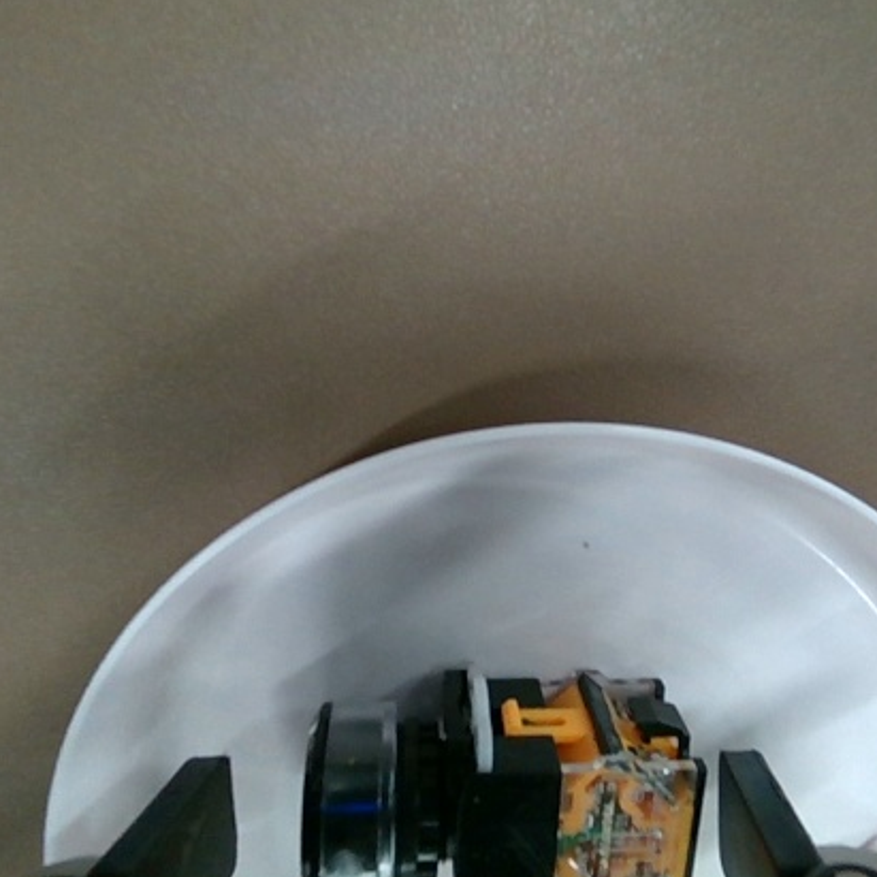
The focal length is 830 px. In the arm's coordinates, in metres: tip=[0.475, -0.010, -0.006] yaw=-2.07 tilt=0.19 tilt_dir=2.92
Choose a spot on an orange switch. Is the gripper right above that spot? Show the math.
Orange switch: pixel (525, 807)
Going straight down, the gripper lands at: (475, 768)
Error right in the image ≈ 0.009 m
Error up in the image ≈ 0.011 m, ignoring height (the point only appears below the landing spot because of the viewpoint)
Image right, in the arm's axes = (cos(yaw), sin(yaw)) = (cos(-2.07), sin(-2.07)) = (-0.479, -0.878)
Image up, in the arm's axes = (-sin(yaw), cos(yaw)) = (0.878, -0.479)
Move = error right · image right + error up · image up = 0.009 · (-0.479, -0.878) + 0.011 · (0.878, -0.479) = (0.005, -0.013) m
New position = tip + move = (0.475, -0.010) + (0.005, -0.013) = (0.480, -0.023) m
Length of the move = √(0.005² + (-0.013)²) = 0.014 m
Lined up (within 0.02 m)? 0.014 < 0.02, so yes
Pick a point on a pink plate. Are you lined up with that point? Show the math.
Pink plate: pixel (547, 551)
Going straight down, the gripper lands at: (475, 768)
Error right in the image ≈ 0.014 m
Error up in the image ≈ 0.047 m
Image right, in the arm's axes = (cos(yaw), sin(yaw)) = (cos(-2.07), sin(-2.07)) = (-0.479, -0.878)
Image up, in the arm's axes = (-sin(yaw), cos(yaw)) = (0.878, -0.479)
Move = error right · image right + error up · image up = 0.014 · (-0.479, -0.878) + 0.047 · (0.878, -0.479) = (0.035, -0.035) m
New position = tip + move = (0.475, -0.010) + (0.035, -0.035) = (0.510, -0.045) m
Length of the move = √(0.035² + (-0.035)²) = 0.049 m
Lined up (within 0.02 m)? 0.049 ≥ 0.02, so no
